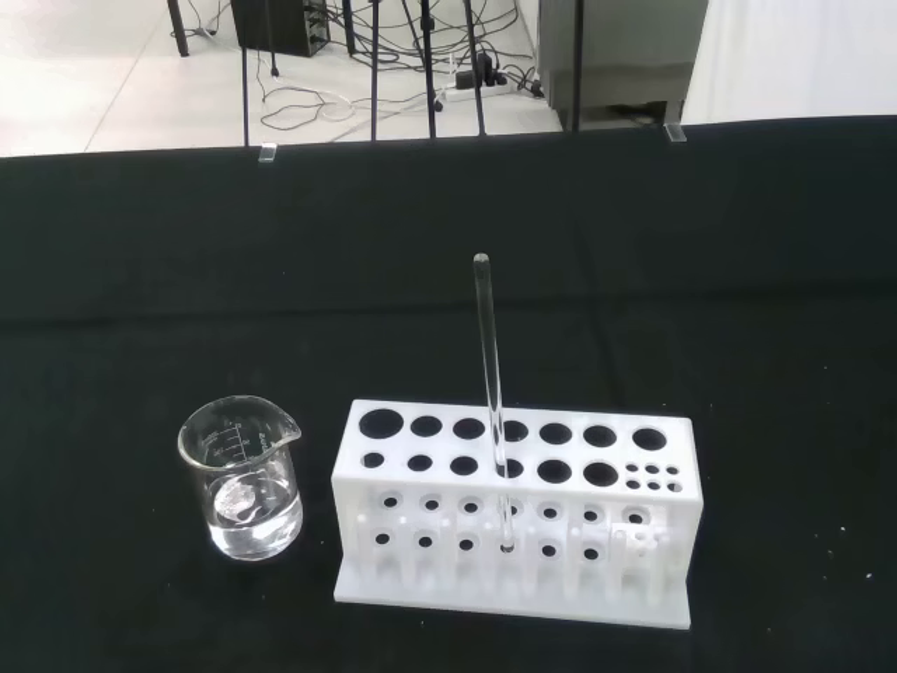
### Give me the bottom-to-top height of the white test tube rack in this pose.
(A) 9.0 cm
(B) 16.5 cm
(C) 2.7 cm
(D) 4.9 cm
(A)

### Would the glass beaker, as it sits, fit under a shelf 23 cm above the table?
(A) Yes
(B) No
(A)

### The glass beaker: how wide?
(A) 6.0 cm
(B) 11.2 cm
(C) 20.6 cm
(A)

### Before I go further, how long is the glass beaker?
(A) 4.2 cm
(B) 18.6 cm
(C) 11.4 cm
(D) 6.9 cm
(C)

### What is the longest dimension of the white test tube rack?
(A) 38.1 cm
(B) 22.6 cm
(B)

